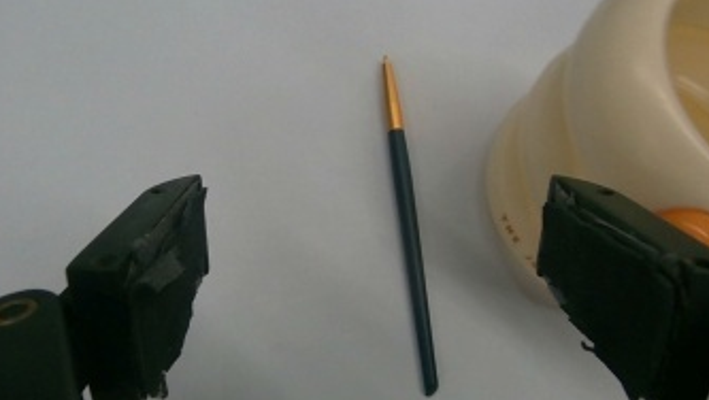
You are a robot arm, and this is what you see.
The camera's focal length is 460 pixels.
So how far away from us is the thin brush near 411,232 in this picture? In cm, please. 19.6 centimetres.
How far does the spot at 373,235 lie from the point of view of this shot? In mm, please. 198 millimetres.
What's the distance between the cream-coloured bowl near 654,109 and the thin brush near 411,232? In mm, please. 102 millimetres.
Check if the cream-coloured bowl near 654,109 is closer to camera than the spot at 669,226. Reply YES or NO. NO.
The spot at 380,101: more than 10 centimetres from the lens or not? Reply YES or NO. YES.
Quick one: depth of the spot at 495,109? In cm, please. 22.1 centimetres.
